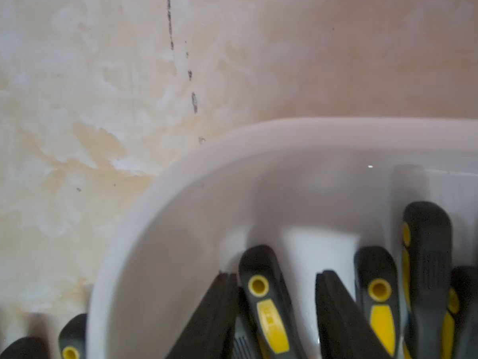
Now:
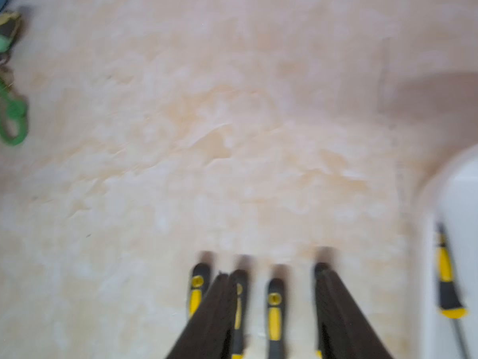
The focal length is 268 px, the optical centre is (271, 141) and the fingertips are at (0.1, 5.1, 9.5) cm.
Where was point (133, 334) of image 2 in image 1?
out of view
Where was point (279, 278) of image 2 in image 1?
[37, 334]
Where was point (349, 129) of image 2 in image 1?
[120, 85]
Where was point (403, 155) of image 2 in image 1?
[209, 126]
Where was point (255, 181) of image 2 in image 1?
out of view
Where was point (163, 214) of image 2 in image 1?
out of view
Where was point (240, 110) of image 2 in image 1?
out of view
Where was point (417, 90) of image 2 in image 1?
out of view
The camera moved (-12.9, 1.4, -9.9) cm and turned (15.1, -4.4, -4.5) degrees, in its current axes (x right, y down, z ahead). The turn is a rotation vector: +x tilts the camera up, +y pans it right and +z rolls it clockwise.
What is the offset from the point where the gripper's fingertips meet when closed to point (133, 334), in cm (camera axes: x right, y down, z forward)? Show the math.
In image 1: out of view, so can't triangulate
Depth by eye ≈ 23.6 cm
Right of the camera ≈ -12.3 cm
Down from the camera ≈ 15.8 cm
Offset = (right, down, depth) − fingertips = (-12.3, 15.8, 23.6) − (0.1, 5.1, 9.5) = (-12.4, 10.7, 14.1) cm
Would the fingertips close on that exact spot? no
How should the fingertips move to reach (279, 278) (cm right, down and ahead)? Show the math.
In image 1: (37, 334)
Lens distortion: small
Corrected for the turn = (37, 334) rotated by (-15.1, 4.4, 4.5) degrees = (-1, 423)
Disparity in x = -1 − 279 = -280 px
Pixels from centre = -1 − 271 = -272 px
Depth = (focal length × move right − pixels from centre × move ahead) / disparity = (268 × (-12.9) − (-272) × (-9.9)) / (-280) = (-3457.2 − 2692.8) / (-280) = -6150 / (-280) = 22.0 cm
Right of the camera ≈ 0.6 cm
Down from the camera ≈ 10.4 cm
Offset = (right, down, depth) − fingertips = (0.6, 10.4, 22.0) − (0.1, 5.1, 9.5) = (0.5, 5.3, 12.5) cm
Would the fingertips close on that exact spot? no
